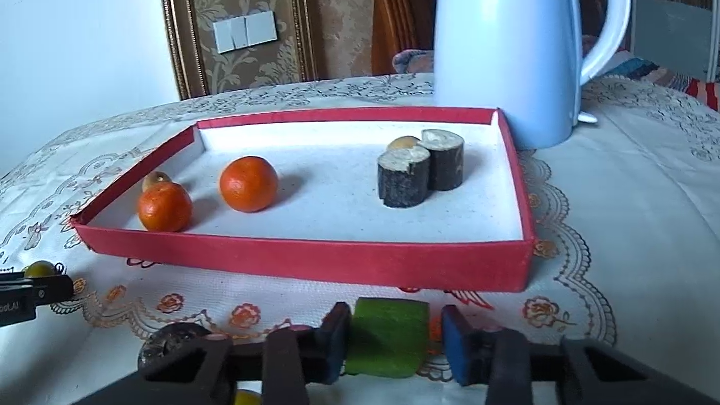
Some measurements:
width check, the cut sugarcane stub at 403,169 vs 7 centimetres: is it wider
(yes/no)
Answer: no
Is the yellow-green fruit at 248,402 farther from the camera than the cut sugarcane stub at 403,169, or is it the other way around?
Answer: the cut sugarcane stub
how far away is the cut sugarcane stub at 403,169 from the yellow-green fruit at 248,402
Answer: 170 millimetres
